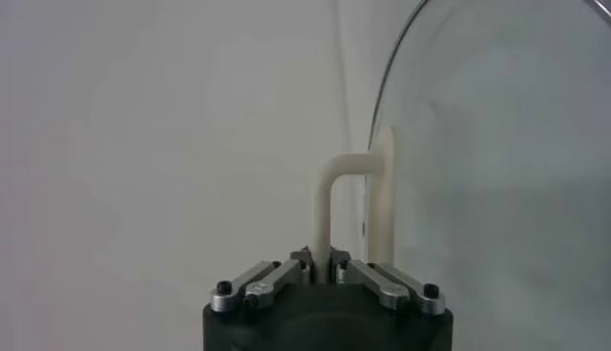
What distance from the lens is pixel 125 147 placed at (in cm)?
50.7

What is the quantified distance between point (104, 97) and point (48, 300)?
13.12 inches

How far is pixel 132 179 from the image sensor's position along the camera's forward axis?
0.507 metres

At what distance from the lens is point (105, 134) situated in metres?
0.504

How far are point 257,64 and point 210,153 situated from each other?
170 millimetres

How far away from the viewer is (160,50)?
0.515 metres

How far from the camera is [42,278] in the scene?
0.489 meters

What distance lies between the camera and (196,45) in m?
0.523

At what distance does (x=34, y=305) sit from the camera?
48.7 cm

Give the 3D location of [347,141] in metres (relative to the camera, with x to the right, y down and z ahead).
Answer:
(0.069, -0.060, 0.541)

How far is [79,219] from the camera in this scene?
49.7 cm

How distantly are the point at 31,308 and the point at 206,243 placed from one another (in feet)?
0.933

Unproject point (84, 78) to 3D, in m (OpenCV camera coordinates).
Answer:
(-0.360, -0.159, 0.502)

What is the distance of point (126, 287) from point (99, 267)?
53mm

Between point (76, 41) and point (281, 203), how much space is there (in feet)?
1.385

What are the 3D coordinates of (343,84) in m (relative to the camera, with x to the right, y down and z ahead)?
(0.062, -0.158, 0.536)

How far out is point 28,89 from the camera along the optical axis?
1.621 ft

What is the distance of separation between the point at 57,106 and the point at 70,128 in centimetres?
4.0
